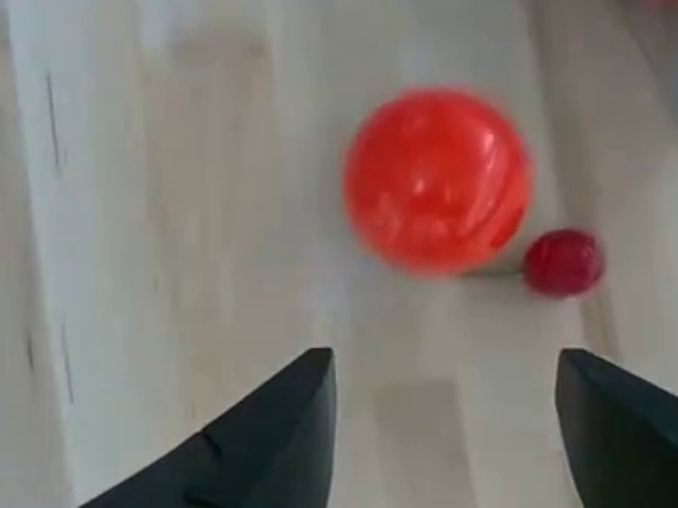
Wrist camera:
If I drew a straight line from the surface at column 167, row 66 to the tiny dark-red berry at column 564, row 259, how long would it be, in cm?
about 14.8 centimetres
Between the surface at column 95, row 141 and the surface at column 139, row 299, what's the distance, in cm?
about 5.6 centimetres
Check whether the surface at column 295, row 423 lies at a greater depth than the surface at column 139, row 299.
nope
